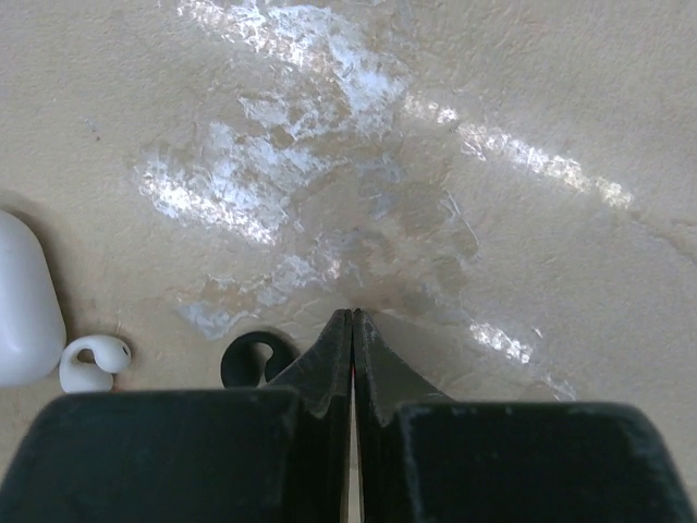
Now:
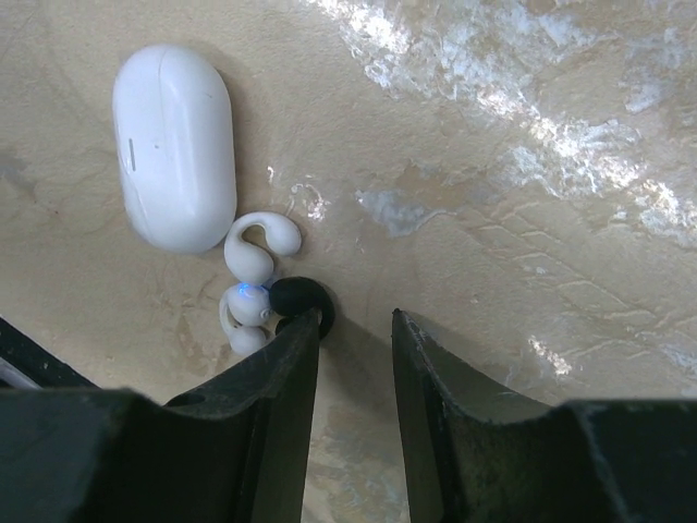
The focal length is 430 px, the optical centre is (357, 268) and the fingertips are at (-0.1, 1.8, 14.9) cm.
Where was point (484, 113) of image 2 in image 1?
[258, 231]
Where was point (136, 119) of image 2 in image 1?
out of view
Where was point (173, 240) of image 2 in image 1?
[3, 378]
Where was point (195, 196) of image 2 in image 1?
[16, 337]
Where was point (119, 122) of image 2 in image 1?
out of view
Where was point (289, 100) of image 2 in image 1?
[96, 235]
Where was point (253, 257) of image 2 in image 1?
[86, 379]
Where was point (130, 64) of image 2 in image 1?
out of view
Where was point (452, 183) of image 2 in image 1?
[246, 291]
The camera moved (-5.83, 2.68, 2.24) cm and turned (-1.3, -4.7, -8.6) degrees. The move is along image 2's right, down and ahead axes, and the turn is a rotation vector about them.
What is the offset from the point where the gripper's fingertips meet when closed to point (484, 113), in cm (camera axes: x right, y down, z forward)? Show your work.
Same point in image 1: (258, 231)
Lens distortion: small
Corrected for the turn = (258, 231) rotated by (1.3, 4.7, 8.6) degrees = (301, 210)
Shift in x = 301 - 484 = -183 px
Pixels from centre = 301 - 357 = -56 px
Depth = (focal length × move right - pixels from centre × move ahead) / shift = (430 × (-5.83) - (-56) × 2.24) / (-183) = (-2506.9 - (-125.44)) / (-183) = -2381.46 / (-183) = 13.0 cm
Right of the camera = (x - centre x) × depth / focal length = (484 - 357) × 13.0 / 430 = 3.8 cm
Down from the camera = (y - centre y) × depth / focal length = (113 - 268) × 13.0 / 430 = -4.7 cm
From the fingertips = (right, down, depth) - fingertips = (3.8, -4.7, 13.0) - (-0.1, 1.8, 14.9) = (3.9, -6.5, -1.9) cm
If I closed now, would that point be between the fingertips? no
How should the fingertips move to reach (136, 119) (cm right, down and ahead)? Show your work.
Same point in image 1: out of view, so can't triangulate
Depth by eye ≈ 13.1 cm
Right of the camera = (x - centre x) × depth / focal length = (136 - 357) × 13.1 / 430 = -6.7 cm
Down from the camera = (y - centre y) × depth / focal length = (119 - 268) × 13.1 / 430 = -4.5 cm
From the fingertips = (right, down, depth) - fingertips = (-6.7, -4.5, 13.1) - (-0.1, 1.8, 14.9) = (-6.6, -6.3, -1.8) cm
If I closed now, would that point be between the fingertips? no
